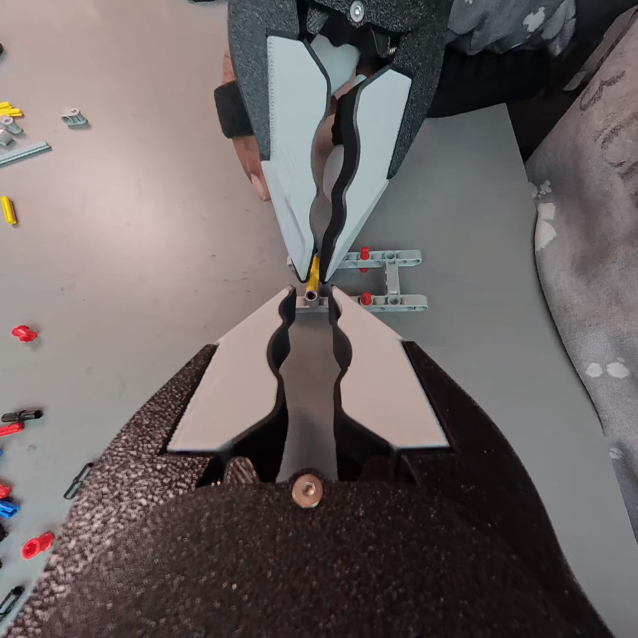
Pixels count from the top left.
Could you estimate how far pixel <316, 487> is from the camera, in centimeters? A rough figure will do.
5 cm.

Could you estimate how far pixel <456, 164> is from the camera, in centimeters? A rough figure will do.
23 cm.

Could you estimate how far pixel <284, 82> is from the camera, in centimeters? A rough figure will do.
11 cm.

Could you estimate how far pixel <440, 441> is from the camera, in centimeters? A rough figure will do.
6 cm.

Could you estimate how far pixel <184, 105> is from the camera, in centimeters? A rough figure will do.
23 cm.

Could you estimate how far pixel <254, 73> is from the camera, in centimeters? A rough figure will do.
10 cm.

